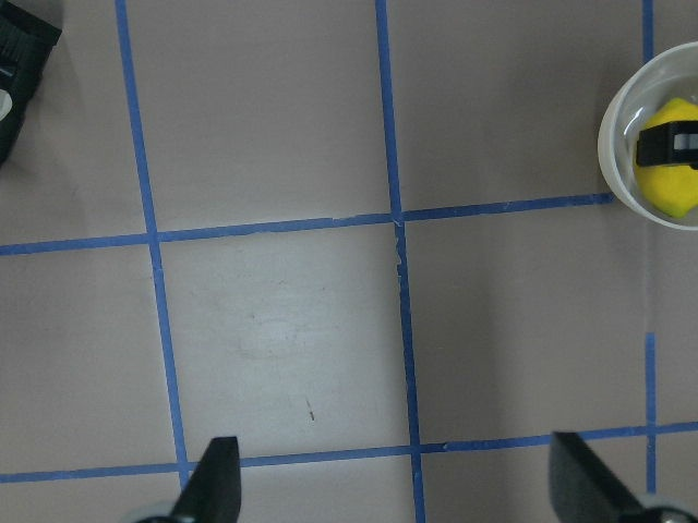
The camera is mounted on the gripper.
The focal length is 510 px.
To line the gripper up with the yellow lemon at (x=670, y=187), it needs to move 0.257 m to the right.
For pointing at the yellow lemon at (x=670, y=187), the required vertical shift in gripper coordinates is up.
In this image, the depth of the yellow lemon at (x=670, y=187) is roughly 0.431 m.
